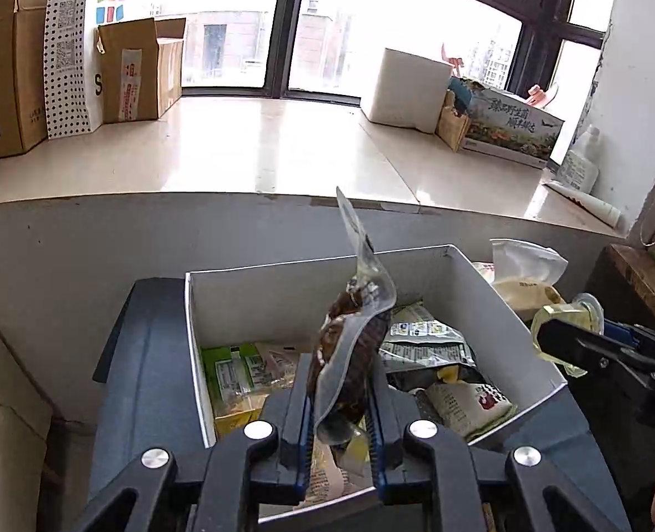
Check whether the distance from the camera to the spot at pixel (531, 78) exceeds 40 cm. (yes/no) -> Yes.
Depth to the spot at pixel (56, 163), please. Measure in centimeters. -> 39.4 cm.
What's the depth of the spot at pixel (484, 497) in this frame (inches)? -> 2.4 in.
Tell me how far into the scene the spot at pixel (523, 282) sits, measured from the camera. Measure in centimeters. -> 40.2 cm.
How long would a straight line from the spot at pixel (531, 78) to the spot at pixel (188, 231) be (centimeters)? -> 102.7 cm.
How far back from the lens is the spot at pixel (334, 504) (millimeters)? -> 154 mm.
